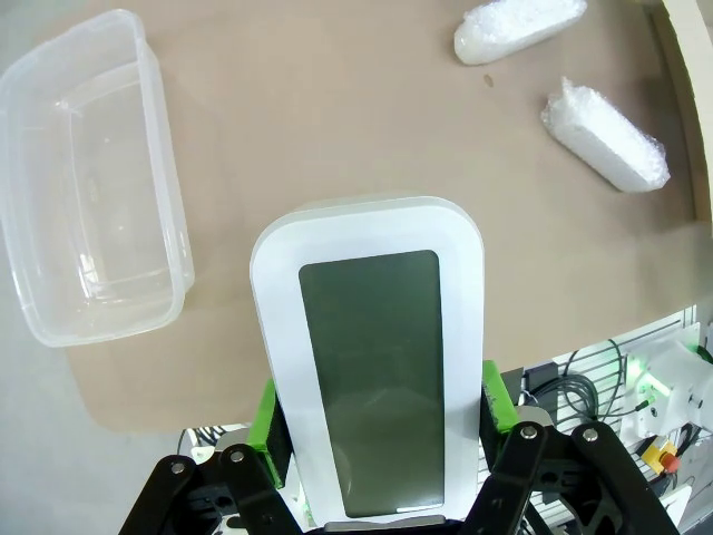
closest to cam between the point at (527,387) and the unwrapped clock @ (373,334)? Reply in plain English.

The unwrapped clock @ (373,334), I think.

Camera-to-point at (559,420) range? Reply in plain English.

Somewhere near 65.4 cm.

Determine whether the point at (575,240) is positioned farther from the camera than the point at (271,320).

yes

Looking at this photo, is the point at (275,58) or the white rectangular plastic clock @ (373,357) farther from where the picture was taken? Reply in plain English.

The point at (275,58) is farther.

